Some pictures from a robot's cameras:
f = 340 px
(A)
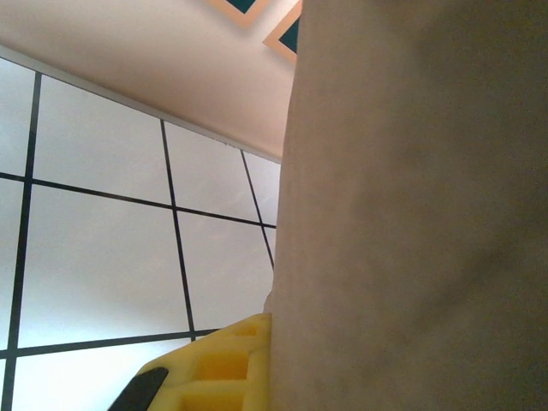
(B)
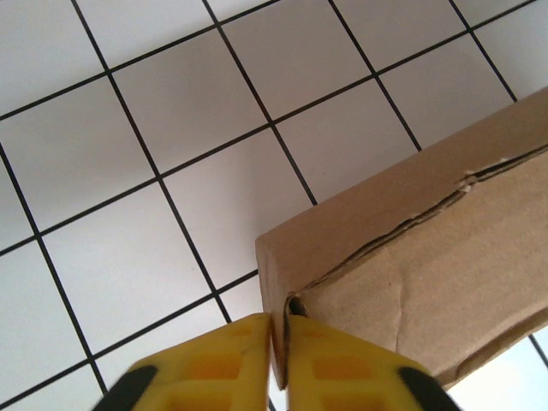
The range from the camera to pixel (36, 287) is 24.8 cm.
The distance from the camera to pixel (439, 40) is 29.7 cm.
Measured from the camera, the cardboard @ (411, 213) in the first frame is 4.5 cm away.
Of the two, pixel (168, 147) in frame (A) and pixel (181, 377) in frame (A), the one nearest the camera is pixel (181, 377) in frame (A).
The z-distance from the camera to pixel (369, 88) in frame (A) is 5.3 cm.
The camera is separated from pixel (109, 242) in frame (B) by 25.6 cm.
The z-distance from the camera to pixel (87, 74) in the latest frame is 27.6 cm.
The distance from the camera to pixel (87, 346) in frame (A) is 18.2 cm.
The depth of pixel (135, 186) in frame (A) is 25.9 cm.
